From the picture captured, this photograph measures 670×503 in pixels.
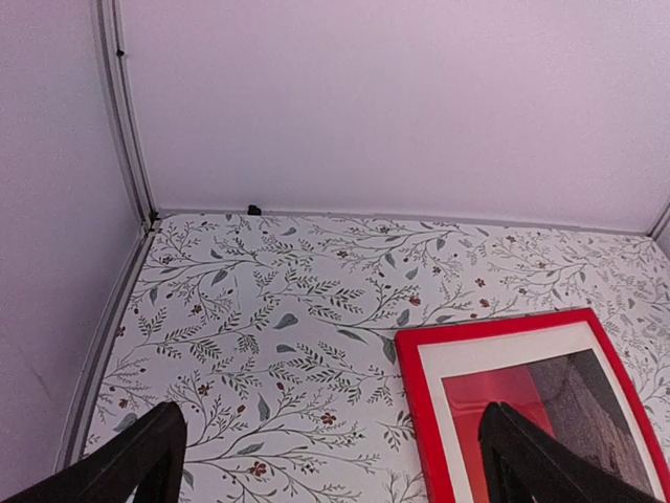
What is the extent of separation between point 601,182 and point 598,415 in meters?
0.48

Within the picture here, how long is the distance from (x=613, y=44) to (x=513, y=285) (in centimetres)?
44.7

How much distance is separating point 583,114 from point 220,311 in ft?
2.17

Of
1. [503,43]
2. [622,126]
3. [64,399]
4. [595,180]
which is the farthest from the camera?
[595,180]

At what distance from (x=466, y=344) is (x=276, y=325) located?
236mm

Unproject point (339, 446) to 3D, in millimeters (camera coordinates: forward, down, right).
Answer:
(321, 201, 8)

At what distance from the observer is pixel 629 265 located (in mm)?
567

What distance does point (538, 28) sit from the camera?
0.40 m

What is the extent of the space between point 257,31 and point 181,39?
0.11m

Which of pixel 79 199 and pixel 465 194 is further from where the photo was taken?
pixel 465 194

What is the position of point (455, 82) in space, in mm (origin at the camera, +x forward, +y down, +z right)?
(464, -240, 181)

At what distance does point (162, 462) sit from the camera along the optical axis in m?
0.08

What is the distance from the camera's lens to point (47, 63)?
0.27 metres

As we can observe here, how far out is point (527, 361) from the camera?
1.289 feet

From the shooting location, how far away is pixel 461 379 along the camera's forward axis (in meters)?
0.37

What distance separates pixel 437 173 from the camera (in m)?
0.57

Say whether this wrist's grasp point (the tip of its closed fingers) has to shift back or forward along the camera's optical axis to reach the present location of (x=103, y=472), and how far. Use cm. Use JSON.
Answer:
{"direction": "back", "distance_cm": 4.0}

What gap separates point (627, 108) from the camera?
1.545 ft

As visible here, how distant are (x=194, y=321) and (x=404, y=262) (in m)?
0.31

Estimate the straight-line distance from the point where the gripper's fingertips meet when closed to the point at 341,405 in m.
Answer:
0.29

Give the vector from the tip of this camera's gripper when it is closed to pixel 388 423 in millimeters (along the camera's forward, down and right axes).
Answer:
(249, 135, 60)

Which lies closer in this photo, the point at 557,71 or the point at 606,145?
the point at 557,71

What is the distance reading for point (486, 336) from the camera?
42.2cm

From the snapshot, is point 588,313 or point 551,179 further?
point 551,179

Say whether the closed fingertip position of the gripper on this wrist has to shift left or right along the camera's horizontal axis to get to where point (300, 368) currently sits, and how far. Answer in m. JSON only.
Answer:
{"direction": "left", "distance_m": 0.035}

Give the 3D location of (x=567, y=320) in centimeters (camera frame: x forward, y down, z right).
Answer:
(44.5, 11.0, 35.1)

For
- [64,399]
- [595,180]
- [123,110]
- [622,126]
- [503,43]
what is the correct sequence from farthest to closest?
[595,180] → [622,126] → [123,110] → [503,43] → [64,399]
